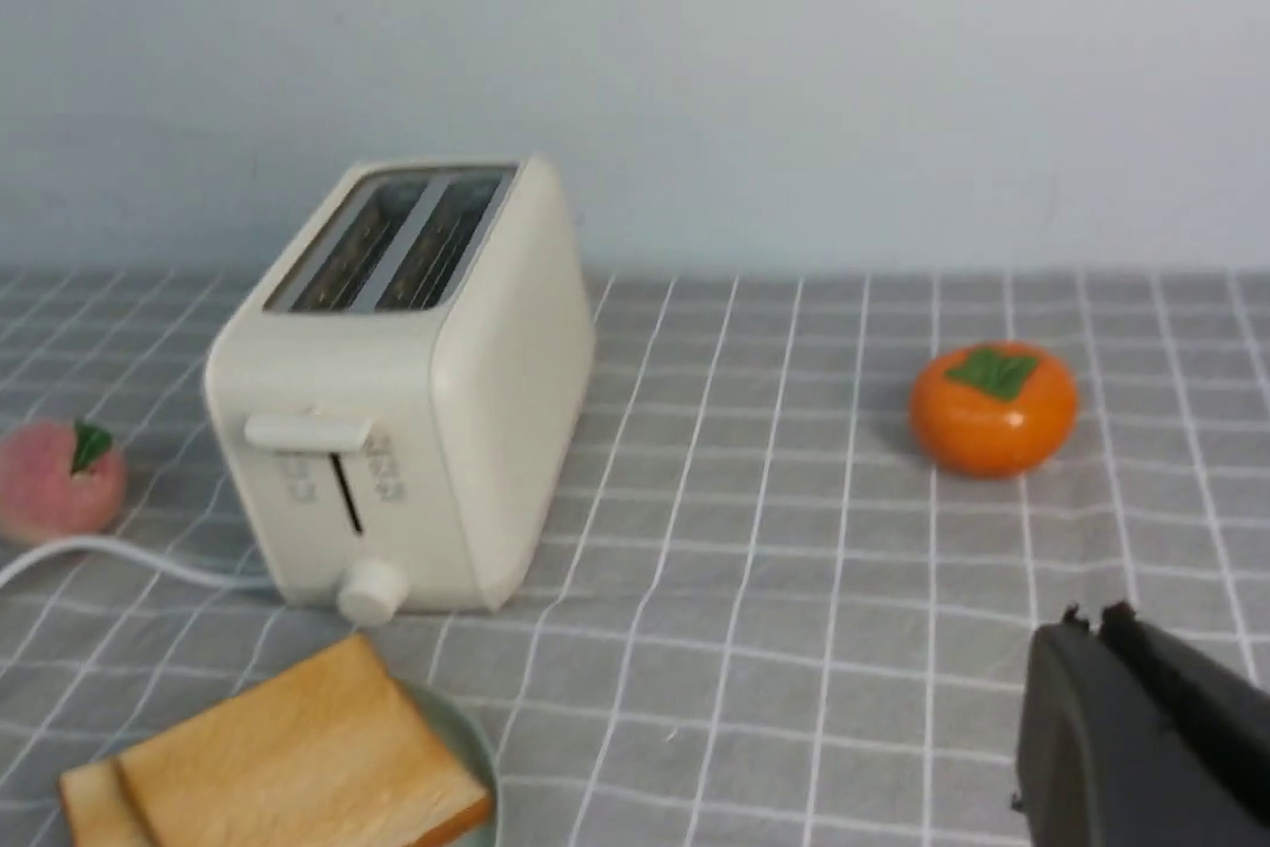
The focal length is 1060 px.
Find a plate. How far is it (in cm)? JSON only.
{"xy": [452, 725], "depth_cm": 48.7}
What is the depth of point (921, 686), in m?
0.511
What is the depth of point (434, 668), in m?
0.546
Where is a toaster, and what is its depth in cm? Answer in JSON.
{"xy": [405, 345], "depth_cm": 47.0}
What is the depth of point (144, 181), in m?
0.860
